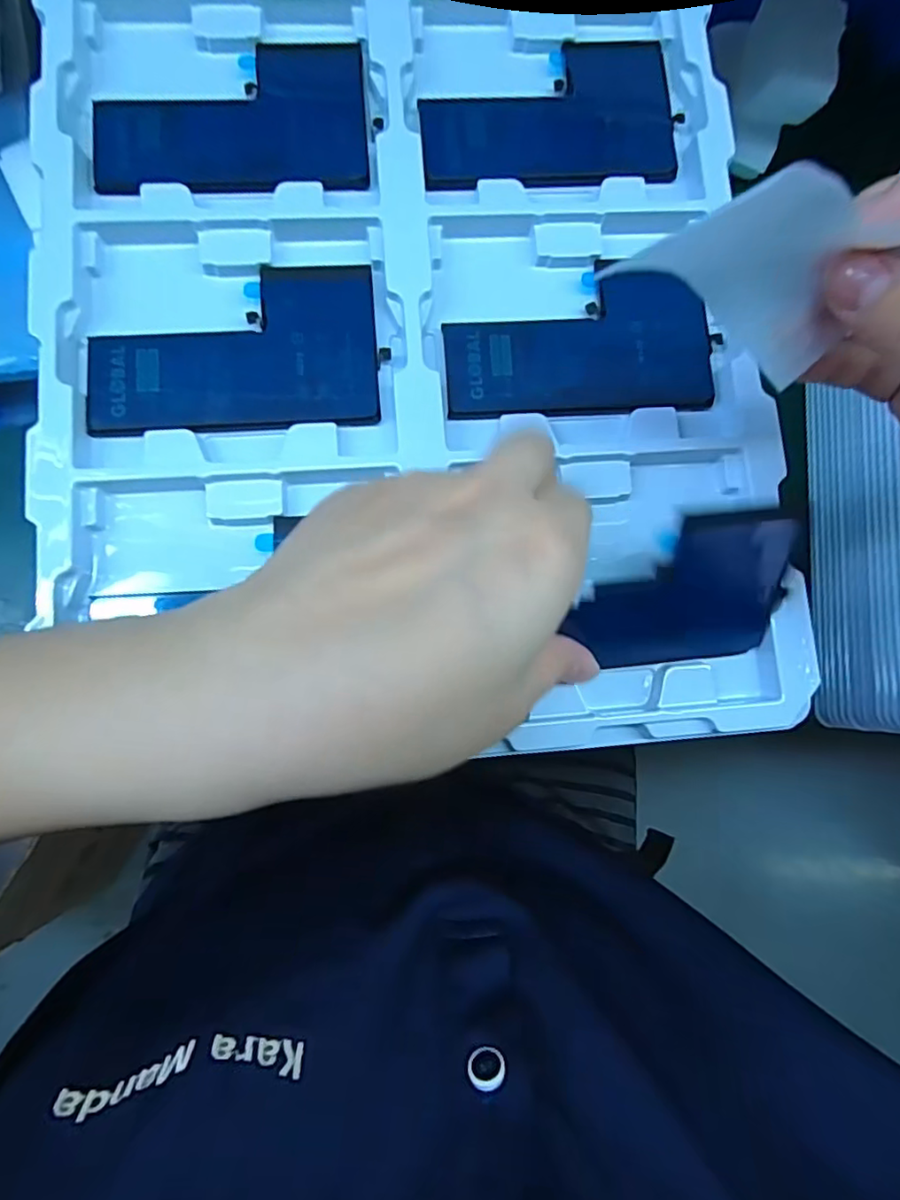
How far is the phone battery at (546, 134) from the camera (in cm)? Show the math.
Opposite edges: (420, 124), (672, 114)
Physical size ≈ 10.7 cm
Size in the image = √((672 - 420)² + (124 - 114)²) = 252 px
Focal length ≈ 570 px
Depth = focal length × physical size / size in the image = 570 × 10.7 / 252 = 24.2 cm
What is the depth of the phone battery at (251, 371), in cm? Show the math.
Opposite edges: (88, 358), (377, 344)
Physical size ≈ 11.2 cm
Size in the image = √((377 - 88)² + (358 - 344)²) = 289 px
Depth = focal length × physical size / size in the image = 570 × 11.2 / 289 = 22.1 cm
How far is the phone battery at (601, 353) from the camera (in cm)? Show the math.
Opposite edges: (444, 353), (710, 339)
Physical size ≈ 10.8 cm
Size in the image = √((710 - 444)² + (353 - 339)²) = 266 px
Depth = focal length × physical size / size in the image = 570 × 10.8 / 266 = 23.1 cm
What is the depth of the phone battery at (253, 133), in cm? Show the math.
Opposite edges: (93, 123), (366, 116)
Physical size ≈ 11.1 cm
Size in the image = √((366 - 93)² + (123 - 116)²) = 273 px
Depth = focal length × physical size / size in the image = 570 × 11.1 / 273 = 23.2 cm
